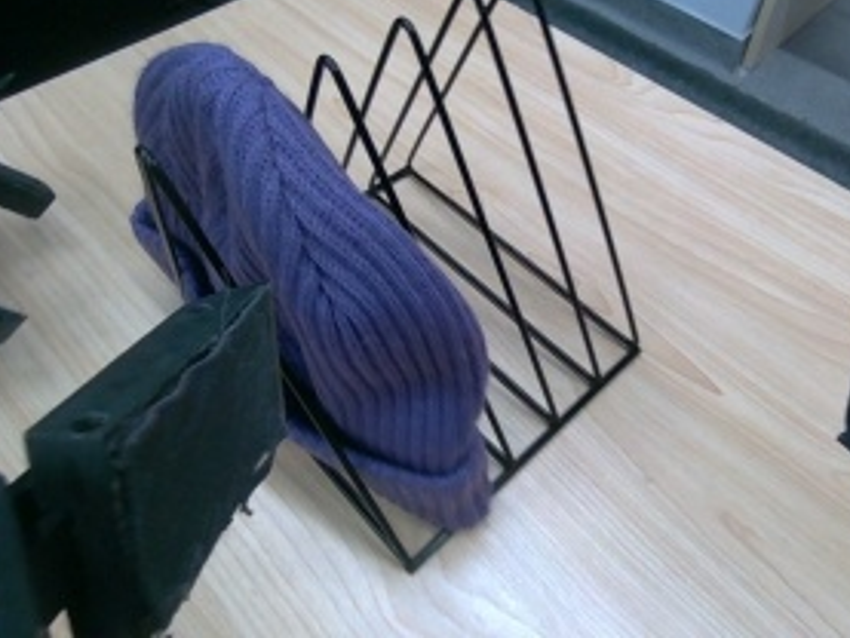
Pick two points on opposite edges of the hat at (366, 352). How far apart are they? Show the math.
Physical span ≈ 20.2 cm
Edges: (136, 93), (492, 495)
Span in the image = sqrt((492 - 136)^2 + (495 - 93)^2) = 537 px
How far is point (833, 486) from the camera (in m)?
0.32
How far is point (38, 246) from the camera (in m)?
0.39
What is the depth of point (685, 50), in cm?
151.7
